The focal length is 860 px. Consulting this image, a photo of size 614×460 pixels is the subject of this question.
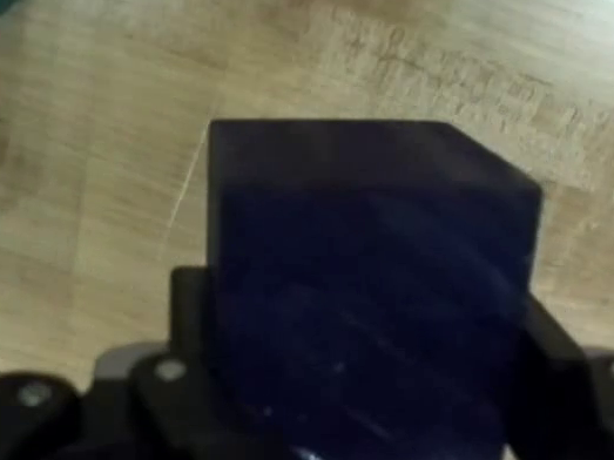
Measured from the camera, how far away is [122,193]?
26.0cm

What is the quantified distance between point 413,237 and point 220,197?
3.1 cm

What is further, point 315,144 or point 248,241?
point 315,144

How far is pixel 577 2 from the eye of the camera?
0.831 ft

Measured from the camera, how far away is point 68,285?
27.1 cm

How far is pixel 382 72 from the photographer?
25.4cm

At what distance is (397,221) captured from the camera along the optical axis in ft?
0.46

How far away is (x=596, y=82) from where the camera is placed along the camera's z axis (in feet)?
0.86

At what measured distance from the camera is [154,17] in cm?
24.0

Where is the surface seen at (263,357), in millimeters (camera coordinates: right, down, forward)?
(-7, 21, 139)

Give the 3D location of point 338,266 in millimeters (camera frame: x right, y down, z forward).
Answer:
(5, 6, 138)

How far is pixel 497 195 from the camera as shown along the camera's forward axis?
14.1cm

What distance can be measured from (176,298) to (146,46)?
117 mm

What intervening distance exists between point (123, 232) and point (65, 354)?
50 mm

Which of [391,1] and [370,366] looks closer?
[370,366]

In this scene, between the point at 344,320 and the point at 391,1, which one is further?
the point at 391,1

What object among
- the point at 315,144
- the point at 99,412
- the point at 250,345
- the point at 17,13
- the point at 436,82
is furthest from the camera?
the point at 436,82

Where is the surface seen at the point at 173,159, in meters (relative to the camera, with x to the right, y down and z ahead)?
(-0.041, -0.022, 0.258)

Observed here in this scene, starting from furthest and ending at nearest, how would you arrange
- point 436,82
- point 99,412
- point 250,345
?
1. point 436,82
2. point 250,345
3. point 99,412

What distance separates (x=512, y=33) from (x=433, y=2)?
2.5 cm

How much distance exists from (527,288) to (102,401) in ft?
0.23

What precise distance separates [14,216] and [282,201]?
0.503ft

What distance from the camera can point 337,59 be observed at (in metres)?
0.25
